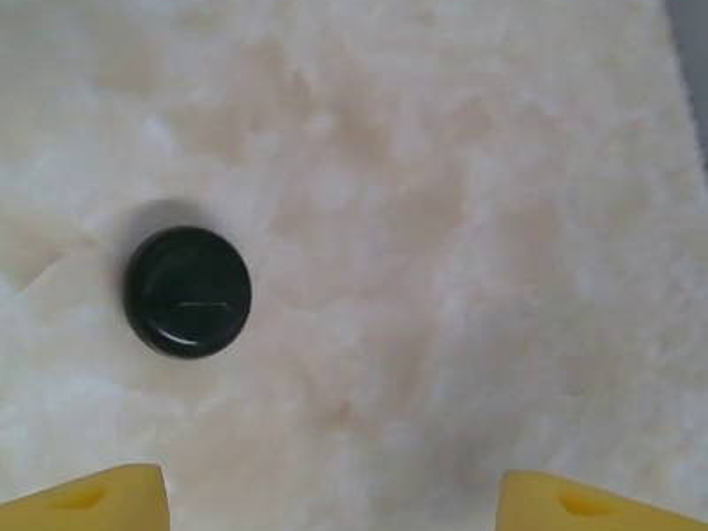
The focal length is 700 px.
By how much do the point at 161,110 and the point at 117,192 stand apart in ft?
0.13

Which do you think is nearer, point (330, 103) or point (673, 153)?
point (330, 103)

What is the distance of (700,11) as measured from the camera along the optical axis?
1.928 ft

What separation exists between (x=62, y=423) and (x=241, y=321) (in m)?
0.07

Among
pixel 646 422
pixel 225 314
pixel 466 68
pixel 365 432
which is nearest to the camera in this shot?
pixel 225 314

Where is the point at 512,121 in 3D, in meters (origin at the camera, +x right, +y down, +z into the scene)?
(0.092, -0.084, 0.405)

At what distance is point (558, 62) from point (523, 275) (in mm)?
147

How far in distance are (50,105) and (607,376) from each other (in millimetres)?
343

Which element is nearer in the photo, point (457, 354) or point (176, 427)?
point (176, 427)

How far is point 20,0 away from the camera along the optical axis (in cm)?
24.4

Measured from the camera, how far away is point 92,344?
244mm

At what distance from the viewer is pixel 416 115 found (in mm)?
358

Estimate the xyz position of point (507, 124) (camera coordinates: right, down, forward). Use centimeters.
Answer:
(8.8, -8.1, 40.2)

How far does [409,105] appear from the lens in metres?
0.36

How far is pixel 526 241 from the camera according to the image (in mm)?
398

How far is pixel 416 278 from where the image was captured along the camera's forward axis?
343 mm

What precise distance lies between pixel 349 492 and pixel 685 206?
354 mm

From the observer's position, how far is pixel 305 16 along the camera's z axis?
0.32 m

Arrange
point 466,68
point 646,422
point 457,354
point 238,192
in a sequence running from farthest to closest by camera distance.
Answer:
point 646,422 → point 466,68 → point 457,354 → point 238,192

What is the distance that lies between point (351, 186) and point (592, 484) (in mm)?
226

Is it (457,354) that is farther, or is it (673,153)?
(673,153)

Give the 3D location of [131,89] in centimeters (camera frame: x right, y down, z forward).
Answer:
(-8.6, -6.8, 26.5)

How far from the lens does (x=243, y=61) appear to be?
0.979 ft
